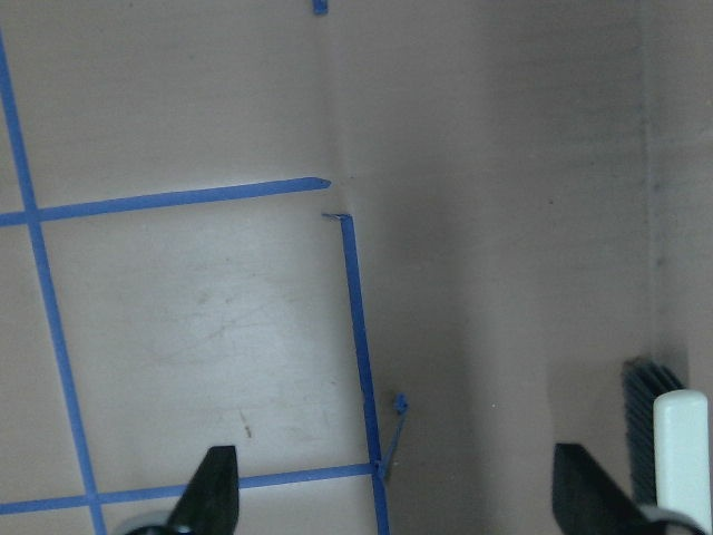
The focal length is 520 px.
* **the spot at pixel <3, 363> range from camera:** 416 millimetres
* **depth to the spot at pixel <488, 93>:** 393 millimetres
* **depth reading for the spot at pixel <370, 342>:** 419 millimetres
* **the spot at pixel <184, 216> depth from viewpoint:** 402 millimetres
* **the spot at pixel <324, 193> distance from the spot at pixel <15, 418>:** 314 millimetres
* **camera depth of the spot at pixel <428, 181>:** 402 millimetres
